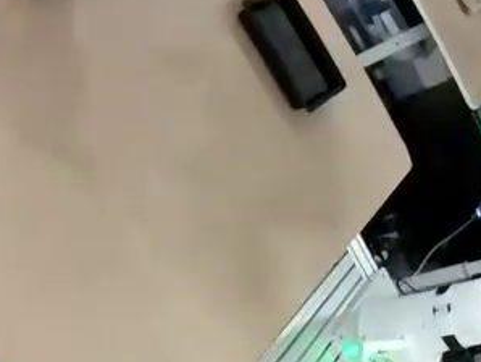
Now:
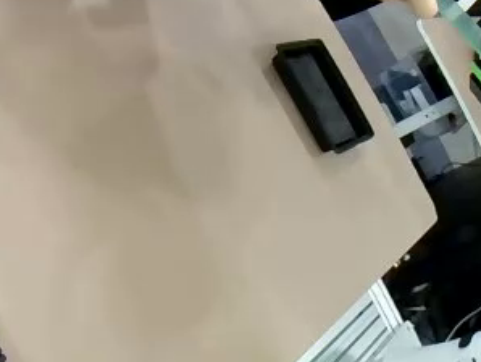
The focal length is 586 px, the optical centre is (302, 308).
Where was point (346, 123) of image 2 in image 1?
[317, 76]
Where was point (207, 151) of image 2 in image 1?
[174, 124]
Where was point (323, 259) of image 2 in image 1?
[297, 224]
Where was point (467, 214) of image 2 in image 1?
[439, 136]
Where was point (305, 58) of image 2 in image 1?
[273, 10]
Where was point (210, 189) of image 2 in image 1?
[179, 165]
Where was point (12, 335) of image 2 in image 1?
out of view
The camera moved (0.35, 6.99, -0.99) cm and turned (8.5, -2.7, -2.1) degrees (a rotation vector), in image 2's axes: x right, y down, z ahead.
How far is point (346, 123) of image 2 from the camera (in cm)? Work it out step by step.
In image 1: (317, 76)
Lens distortion: too large to triangulate
Depth by eye ≈ 92.5 cm
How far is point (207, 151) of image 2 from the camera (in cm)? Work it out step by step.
In image 1: (174, 124)
Lens distortion: too large to triangulate
Depth by eye ≈ 68.4 cm
